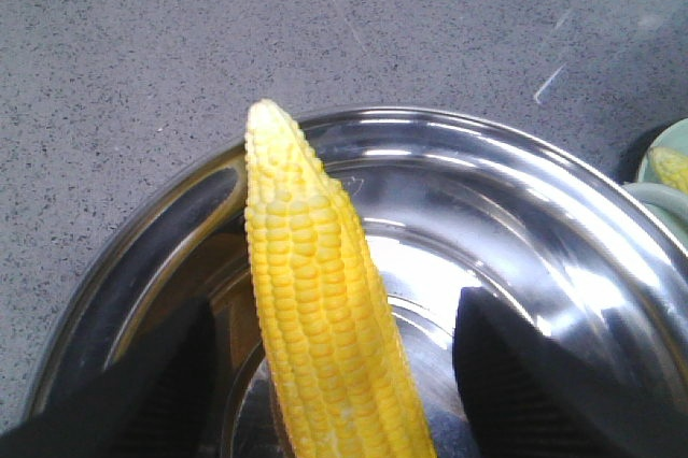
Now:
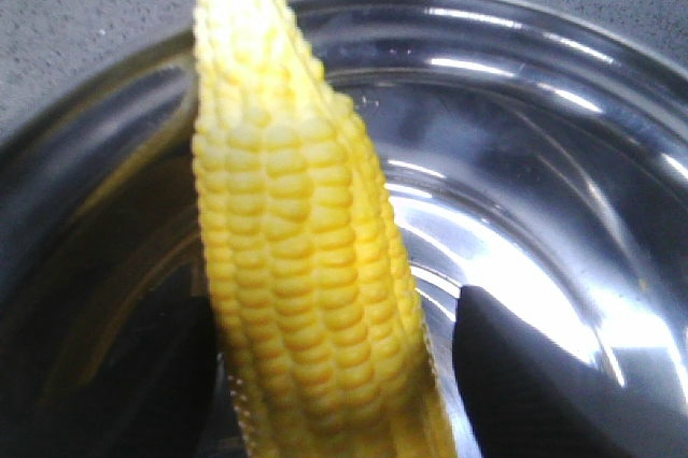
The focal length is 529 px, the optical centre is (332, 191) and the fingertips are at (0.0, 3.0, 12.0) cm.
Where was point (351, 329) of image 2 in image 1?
[344, 322]
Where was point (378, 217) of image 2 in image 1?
[358, 253]
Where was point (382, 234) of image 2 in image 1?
[361, 264]
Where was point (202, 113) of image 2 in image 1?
[251, 194]
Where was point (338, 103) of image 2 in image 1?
[331, 185]
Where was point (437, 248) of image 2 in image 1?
[405, 280]
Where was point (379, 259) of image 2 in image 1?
[359, 279]
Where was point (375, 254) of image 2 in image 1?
[357, 276]
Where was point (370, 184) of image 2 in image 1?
[352, 233]
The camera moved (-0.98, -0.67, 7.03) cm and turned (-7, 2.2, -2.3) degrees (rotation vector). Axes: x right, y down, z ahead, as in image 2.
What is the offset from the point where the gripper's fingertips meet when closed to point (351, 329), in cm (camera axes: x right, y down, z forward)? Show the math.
In image 1: (344, 322)
Lens distortion: small
With the camera's turn undone = (344, 322) rotated by (7, -2.2, 2.3) degrees = (320, 255)
Disparity in y = 255 − 329 = -74 px
Pixels from centre = 255 − 191 = 64 px
Depth = (focal length × move down − pixels from centre × move ahead) / disparity = (529 × (-0.67) − 64 × 7.03) / (-74) = (-354.43 − 449.92) / (-74) = -804.35 / (-74) = 10.9 cm
Right of the camera = (x − centre x) × depth / focal length = (351 − 332) × 10.9 / 529 = 0.4 cm
Down from the camera = (y − centre y) × depth / focal length = (329 − 191) × 10.9 / 529 = 2.8 cm
From the fingertips = (right, down, depth) − fingertips = (0.4, 2.8, 10.9) − (0.0, 3.0, 12.0) = (0.4, -0.2, -1.1) cm
Is that point where the fingertips would close? yes
